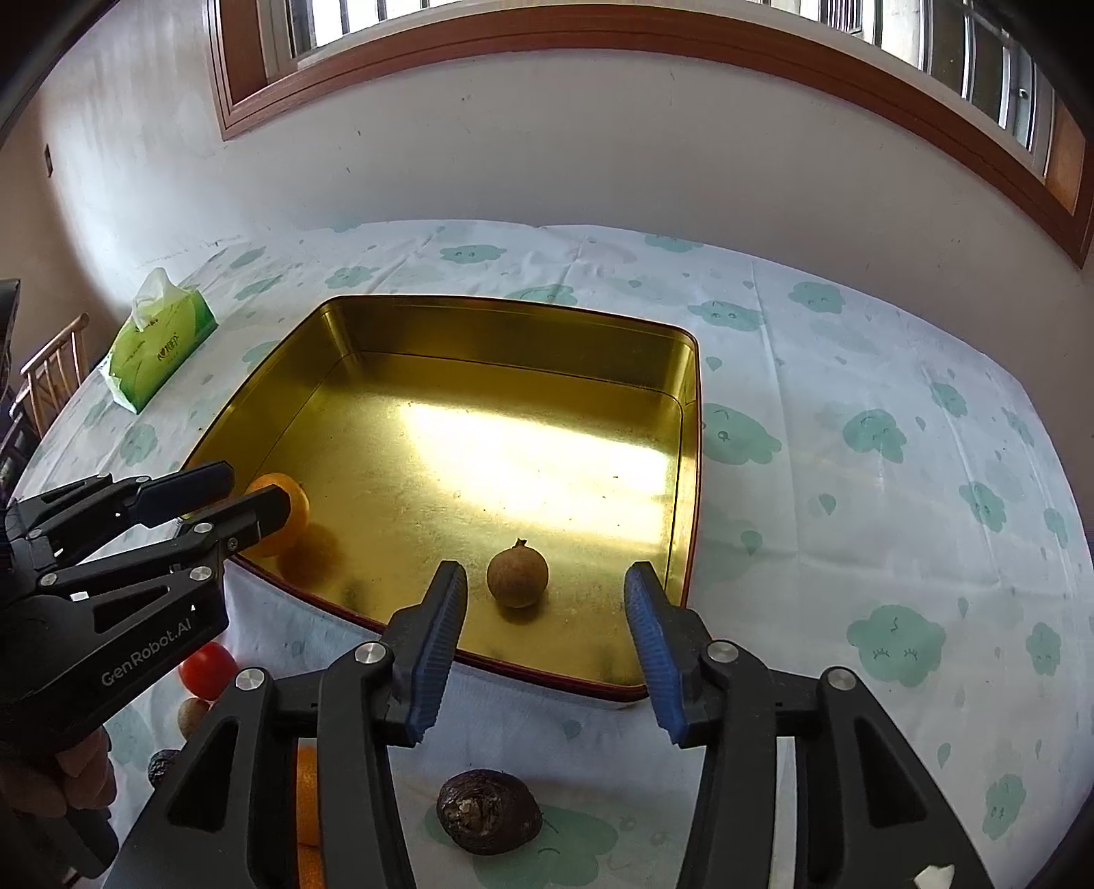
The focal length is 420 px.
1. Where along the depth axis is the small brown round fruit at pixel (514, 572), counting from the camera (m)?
Somewhere near 0.161 metres.
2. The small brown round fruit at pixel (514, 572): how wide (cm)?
2.5 centimetres, roughly.
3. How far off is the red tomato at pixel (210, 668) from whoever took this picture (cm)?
The depth is 12.3 centimetres.
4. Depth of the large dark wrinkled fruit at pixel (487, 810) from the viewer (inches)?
4.1 inches from the camera.
